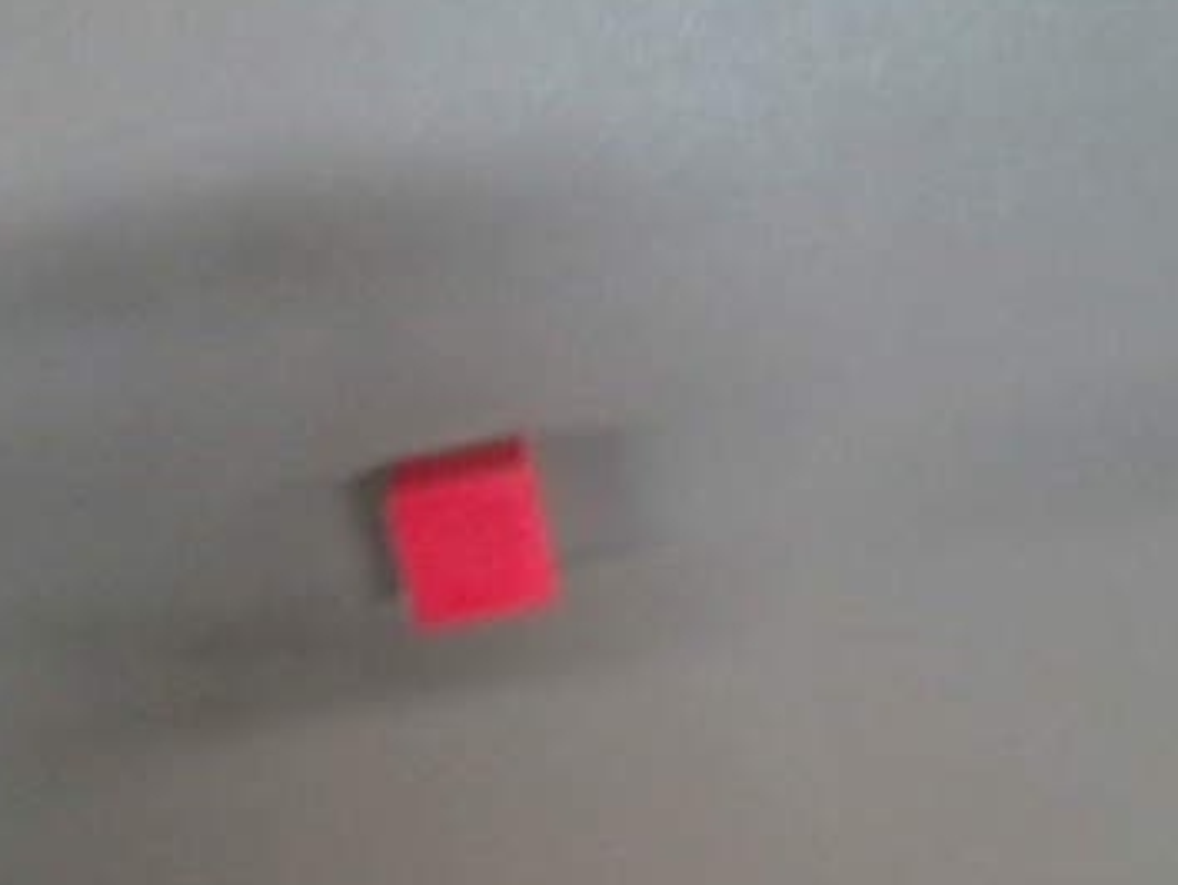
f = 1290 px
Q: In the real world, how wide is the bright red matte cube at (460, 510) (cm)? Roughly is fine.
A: 4cm
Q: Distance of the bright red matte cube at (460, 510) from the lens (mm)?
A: 315mm
